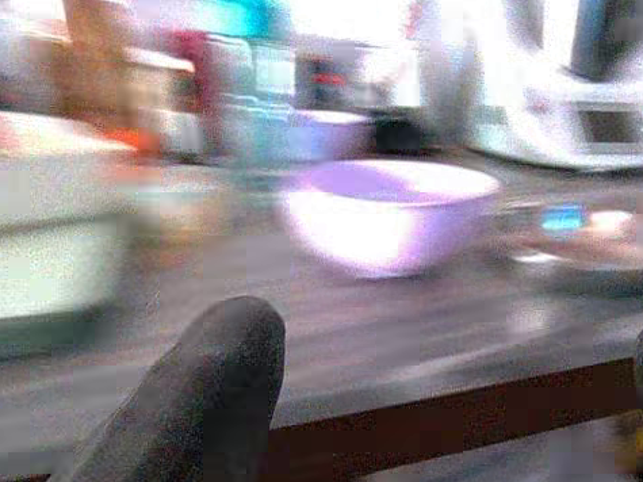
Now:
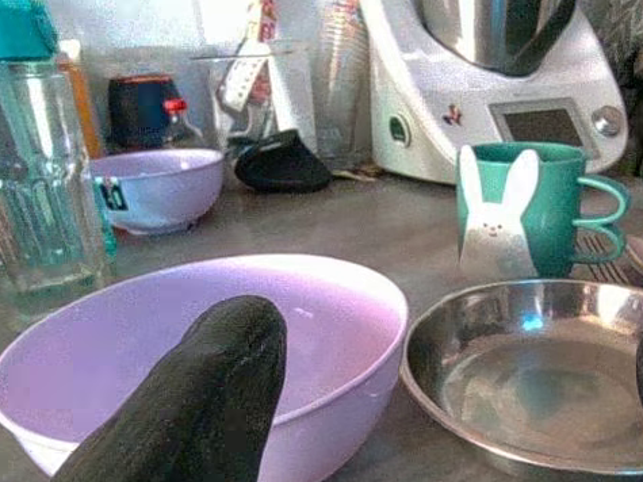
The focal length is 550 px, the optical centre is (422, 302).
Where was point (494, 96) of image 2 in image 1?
[577, 96]
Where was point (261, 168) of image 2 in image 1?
[392, 134]
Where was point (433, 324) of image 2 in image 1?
[494, 218]
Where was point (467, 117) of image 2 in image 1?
[553, 110]
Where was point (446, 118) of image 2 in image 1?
[535, 108]
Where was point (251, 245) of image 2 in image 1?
hidden
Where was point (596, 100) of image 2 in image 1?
out of view
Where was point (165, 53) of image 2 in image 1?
[335, 42]
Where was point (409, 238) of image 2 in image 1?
hidden
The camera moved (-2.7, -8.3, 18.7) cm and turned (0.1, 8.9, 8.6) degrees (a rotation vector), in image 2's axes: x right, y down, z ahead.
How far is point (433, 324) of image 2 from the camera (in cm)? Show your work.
Match in image 1: (494, 218)
Lens distortion: small
Corrected for the turn = (494, 218) rotated by (-0.1, -8.9, -8.6) degrees = (395, 216)
Shift in y = 216 - 324 = -108 px
Pixels from centre = 216 - 302 = -86 px
Depth = (focal length × move down - pixels from centre × move ahead) / shift = (550 × (-8.3) - (-86) × 18.7) / (-108) = (-4565 - (-1608.2)) / (-108) = -2956.8 / (-108) = 27.4 cm
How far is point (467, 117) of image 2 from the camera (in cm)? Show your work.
Match in image 1: (553, 110)
Lens distortion: small
Corrected for the turn = (553, 110) rotated by (-0.1, -8.9, -8.6) degrees = (436, 104)
Shift in x = 436 - 467 = -31 px
Pixels from centre = 436 - 422 = 14 px
Depth = (focal length × move right - pixels from centre × move ahead) / shift = (550 × (-2.7) - 14 × 18.7) / (-31) = (-1485 - 261.8) / (-31) = -1746.8 / (-31) = 56.3 cm
